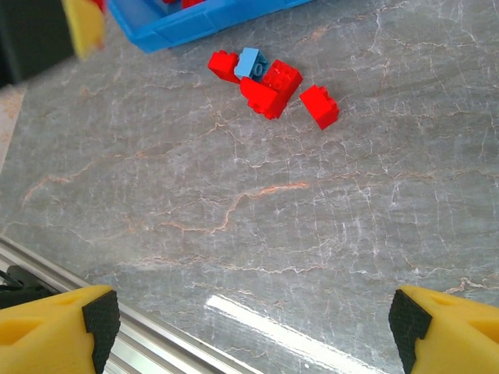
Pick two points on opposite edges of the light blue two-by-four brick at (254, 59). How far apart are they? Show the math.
Real size ≈ 3.2 cm
Opposite edges: (248, 77), (258, 49)
Size in the image = √((258 - 248)² + (77 - 49)²) = 30 px
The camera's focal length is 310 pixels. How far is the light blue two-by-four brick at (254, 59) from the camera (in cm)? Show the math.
Depth = focal length × real size / size in the image = 310 × 3.2 / 30 = 33.1 cm
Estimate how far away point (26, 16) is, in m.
0.154
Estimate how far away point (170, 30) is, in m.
0.361
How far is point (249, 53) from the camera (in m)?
0.328
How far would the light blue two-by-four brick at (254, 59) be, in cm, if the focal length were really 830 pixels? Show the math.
Depth = focal length × real size / size in the image = 830 × 3.2 / 30 = 88.5 cm
